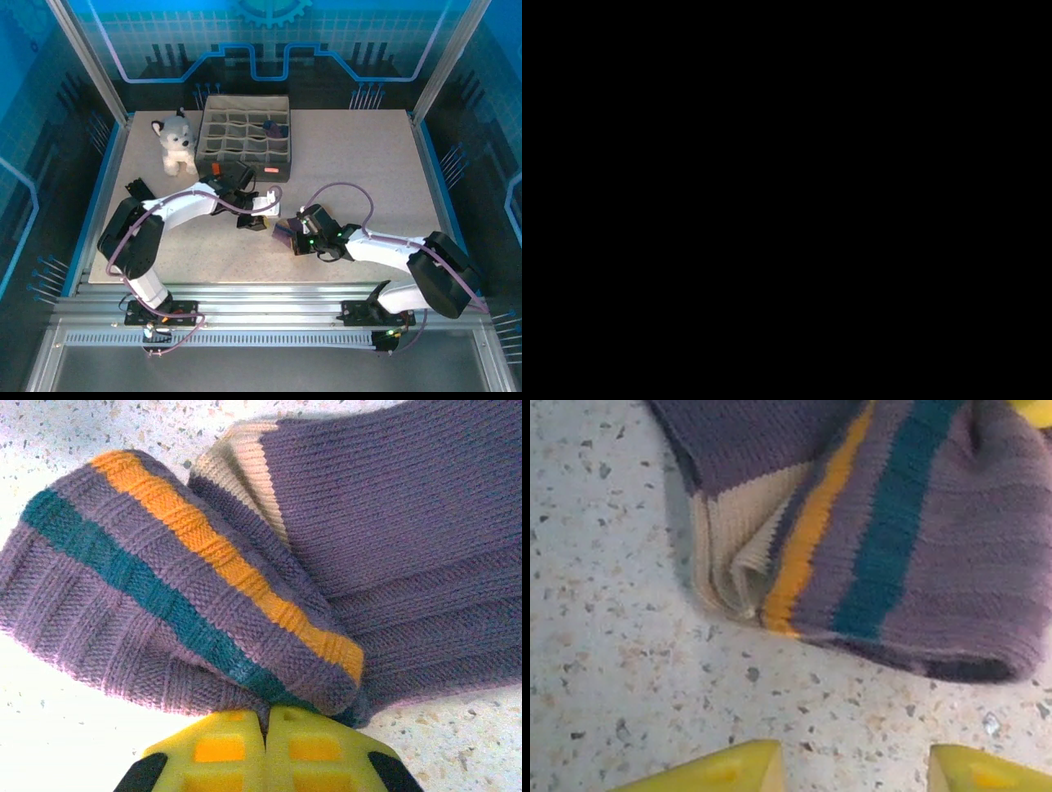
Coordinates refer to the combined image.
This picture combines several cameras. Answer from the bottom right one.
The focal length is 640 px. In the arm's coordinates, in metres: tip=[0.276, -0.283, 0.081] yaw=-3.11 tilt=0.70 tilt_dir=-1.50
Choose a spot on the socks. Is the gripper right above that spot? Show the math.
Socks: pixel (814, 400)
Where the gripper would land: (866, 742)
Error right in the picture ≈ -0.014 m
Error up in the picture ≈ 0.090 m
Picture right, in the arm's axes = (cos(yaw), sin(yaw)) = (cos(-3.11), sin(-3.11)) = (-1.000, -0.032)
Picture up, in the arm's axes = (-sin(yaw), cos(yaw)) = (0.032, -1.000)
Move = error right * picture right + error up * picture up = -0.014 * (-1.000, -0.032) + 0.090 * (0.032, -1.000) = (0.017, -0.090) m
Target = tip + move = (0.276, -0.283) + (0.017, -0.090) = (0.293, -0.373) m
Distance to move = sqrt(0.017^2 + (-0.090)^2) = 0.092 m
Lined up (within 0.02 m)? 0.092 >= 0.02, so no
